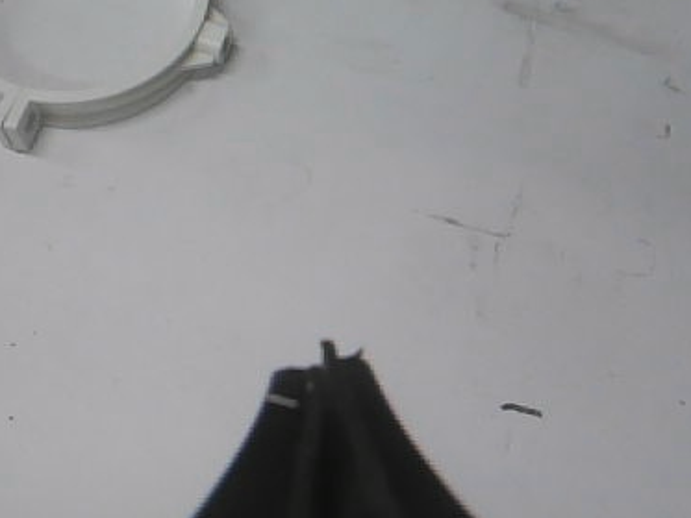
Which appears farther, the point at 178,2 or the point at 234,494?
the point at 178,2

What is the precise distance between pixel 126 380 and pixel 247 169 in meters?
0.104

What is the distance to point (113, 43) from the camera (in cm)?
42.1

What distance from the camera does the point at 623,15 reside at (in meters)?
0.442

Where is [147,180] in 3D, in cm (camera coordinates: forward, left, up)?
(39.3, 8.6, 3.4)

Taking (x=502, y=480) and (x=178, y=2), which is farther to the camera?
(x=178, y=2)

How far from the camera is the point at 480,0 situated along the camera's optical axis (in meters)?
0.442

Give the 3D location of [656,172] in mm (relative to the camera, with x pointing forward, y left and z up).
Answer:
(408, -137, 38)

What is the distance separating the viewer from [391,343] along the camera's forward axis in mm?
371

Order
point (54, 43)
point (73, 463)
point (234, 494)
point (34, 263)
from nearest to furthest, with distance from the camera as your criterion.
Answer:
1. point (234, 494)
2. point (73, 463)
3. point (34, 263)
4. point (54, 43)

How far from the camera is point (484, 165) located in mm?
406

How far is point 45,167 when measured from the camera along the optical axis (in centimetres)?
39.3

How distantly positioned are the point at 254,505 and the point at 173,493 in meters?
0.274

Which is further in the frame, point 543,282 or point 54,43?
point 54,43

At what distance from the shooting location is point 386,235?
0.390 m

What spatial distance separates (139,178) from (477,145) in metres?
0.151

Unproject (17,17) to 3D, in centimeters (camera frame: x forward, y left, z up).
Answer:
(42.3, 15.6, 11.5)

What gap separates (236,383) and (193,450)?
30 millimetres

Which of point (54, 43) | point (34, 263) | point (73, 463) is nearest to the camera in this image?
point (73, 463)

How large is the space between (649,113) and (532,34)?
0.066 m

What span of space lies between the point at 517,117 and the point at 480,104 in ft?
0.058

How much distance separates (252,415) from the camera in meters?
0.356

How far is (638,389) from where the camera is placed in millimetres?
370
